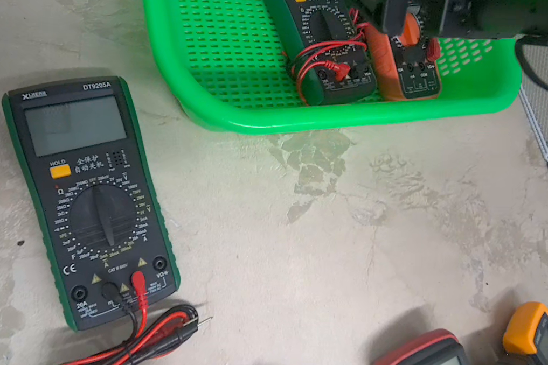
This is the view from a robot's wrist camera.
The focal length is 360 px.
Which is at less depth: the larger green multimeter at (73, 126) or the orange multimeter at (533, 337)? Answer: the larger green multimeter
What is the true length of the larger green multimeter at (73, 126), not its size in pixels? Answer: 164 mm
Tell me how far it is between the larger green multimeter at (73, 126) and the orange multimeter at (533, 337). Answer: 472 mm
